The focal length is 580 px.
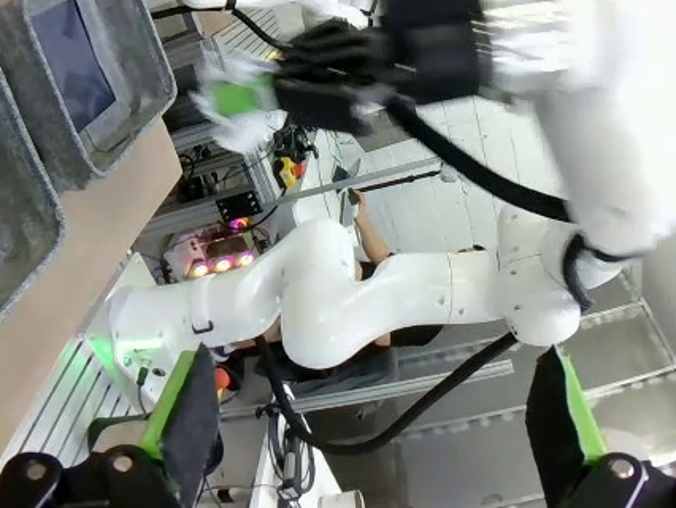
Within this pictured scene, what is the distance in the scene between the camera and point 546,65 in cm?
33.0

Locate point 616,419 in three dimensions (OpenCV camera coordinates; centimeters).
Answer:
(164.9, 100.6, 307.0)

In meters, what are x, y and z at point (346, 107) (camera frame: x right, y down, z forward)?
(0.005, -0.085, 0.326)

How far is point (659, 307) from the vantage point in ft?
11.125

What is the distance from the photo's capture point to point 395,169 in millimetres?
2925

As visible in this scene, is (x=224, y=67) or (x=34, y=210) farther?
(x=34, y=210)

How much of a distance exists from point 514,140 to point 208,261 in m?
1.995

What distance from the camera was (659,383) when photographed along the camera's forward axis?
3119mm

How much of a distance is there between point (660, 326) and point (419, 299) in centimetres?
336.8

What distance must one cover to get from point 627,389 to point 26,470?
366.4 centimetres

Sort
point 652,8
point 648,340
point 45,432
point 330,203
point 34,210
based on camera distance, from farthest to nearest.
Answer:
point 648,340 → point 330,203 → point 45,432 → point 34,210 → point 652,8

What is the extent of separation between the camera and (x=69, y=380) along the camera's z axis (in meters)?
0.767

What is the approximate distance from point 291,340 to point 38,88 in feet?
1.546

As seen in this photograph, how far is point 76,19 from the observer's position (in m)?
0.680

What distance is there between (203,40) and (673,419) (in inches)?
125.74

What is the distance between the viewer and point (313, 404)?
269.5 centimetres

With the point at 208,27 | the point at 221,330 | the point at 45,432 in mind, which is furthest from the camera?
the point at 208,27

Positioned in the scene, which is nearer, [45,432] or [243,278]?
[45,432]

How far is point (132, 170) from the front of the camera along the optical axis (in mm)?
793

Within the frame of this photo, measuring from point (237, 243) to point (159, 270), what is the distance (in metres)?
0.384

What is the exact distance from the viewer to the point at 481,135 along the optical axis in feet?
11.119

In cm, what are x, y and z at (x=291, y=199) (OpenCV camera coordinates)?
(-16.8, -19.6, 206.1)

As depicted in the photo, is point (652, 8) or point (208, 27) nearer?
point (652, 8)
